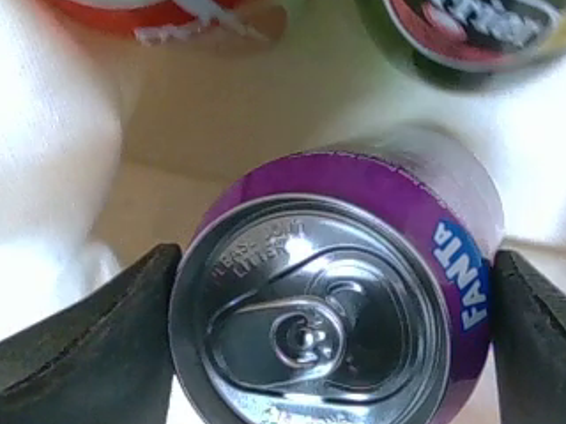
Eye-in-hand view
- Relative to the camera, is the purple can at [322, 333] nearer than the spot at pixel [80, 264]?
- yep
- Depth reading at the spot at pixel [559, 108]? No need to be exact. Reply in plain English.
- Somewhere near 9 in.
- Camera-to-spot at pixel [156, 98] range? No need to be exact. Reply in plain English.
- The spot at pixel [156, 98] sits about 10 in away.
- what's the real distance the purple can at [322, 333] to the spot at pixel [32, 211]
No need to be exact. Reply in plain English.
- I get 3 in.
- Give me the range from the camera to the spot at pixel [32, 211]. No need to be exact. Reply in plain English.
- The camera is 6 in from the spot at pixel [32, 211].
